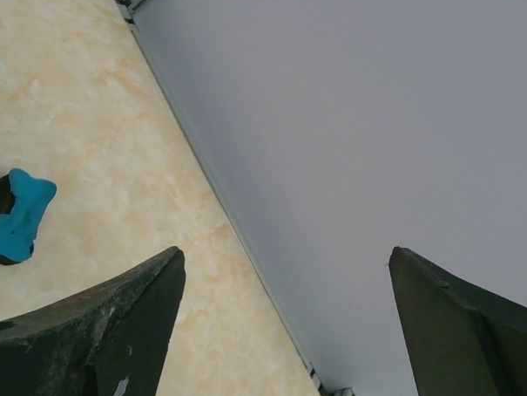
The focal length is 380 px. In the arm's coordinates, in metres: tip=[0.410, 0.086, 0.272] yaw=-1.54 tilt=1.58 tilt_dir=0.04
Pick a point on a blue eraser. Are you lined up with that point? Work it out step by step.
Blue eraser: pixel (10, 215)
Where the gripper would land if lowered vertically: (2, 370)
Gap right in the picture ≈ -0.050 m (as if seen from straight overhead; perspective puts the point's pixel right of the landing spot)
Gap up in the picture ≈ 0.095 m
Picture right, in the arm's axes = (cos(yaw), sin(yaw)) = (cos(-1.54), sin(-1.54)) = (0.031, -1.000)
Picture up, in the arm's axes = (-sin(yaw), cos(yaw)) = (1.000, 0.031)
Move = gap right · picture right + gap up · picture up = -0.050 · (0.031, -1.000) + 0.095 · (1.000, 0.031) = (0.093, 0.053) m
New position = tip + move = (0.410, 0.086) + (0.093, 0.053) = (0.503, 0.139) m
Distance to move = √(0.093² + 0.053²) = 0.107 m
Lined up (within 0.02 m)? 0.107 ≥ 0.02, so no
